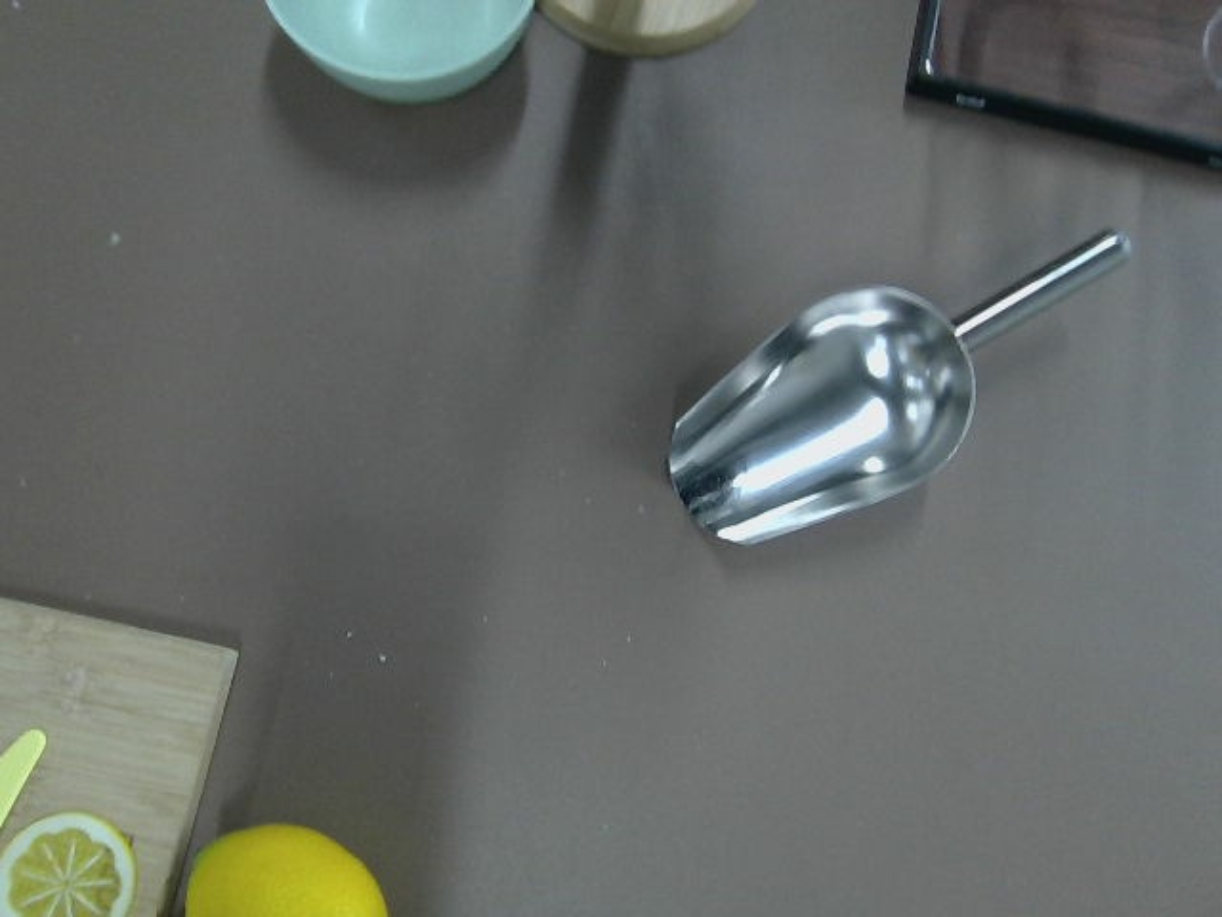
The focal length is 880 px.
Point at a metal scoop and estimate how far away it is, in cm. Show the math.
Pixel: (846, 409)
Edges: (846, 292), (959, 443)
Apparent span = sqrt((959 - 846)^2 + (443 - 292)^2) = 189 px
Physical span ≈ 8.9 cm
Distance from the camera = focal length * physical span / apparent span = 880 * 8.9 / 189 = 41.4 cm
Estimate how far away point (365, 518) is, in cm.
42.9
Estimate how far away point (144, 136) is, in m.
0.449
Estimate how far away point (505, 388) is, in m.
0.443
